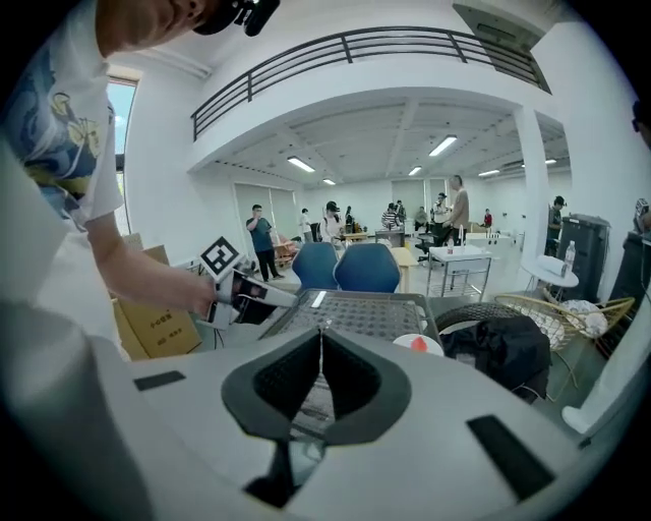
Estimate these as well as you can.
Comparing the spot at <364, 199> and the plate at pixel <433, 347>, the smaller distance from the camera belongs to the plate at pixel <433, 347>.
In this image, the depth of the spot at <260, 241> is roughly 3.1 m.
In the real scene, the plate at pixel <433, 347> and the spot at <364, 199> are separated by 5.6 m, point to point.
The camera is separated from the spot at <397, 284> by 1.0 m.
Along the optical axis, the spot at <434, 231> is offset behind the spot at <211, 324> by 4.3 m.
